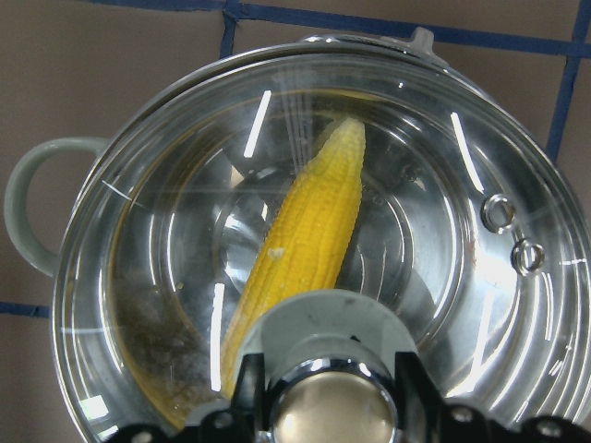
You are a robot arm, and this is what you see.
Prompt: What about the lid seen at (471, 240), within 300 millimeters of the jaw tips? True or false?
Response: true

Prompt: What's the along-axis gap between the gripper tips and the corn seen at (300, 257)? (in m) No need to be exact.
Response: About 0.08 meters.

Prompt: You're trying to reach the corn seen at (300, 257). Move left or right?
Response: That's left.

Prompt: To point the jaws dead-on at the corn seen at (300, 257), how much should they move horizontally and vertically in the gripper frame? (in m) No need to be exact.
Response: You'd move 0.01 meters left and 0.03 meters up.

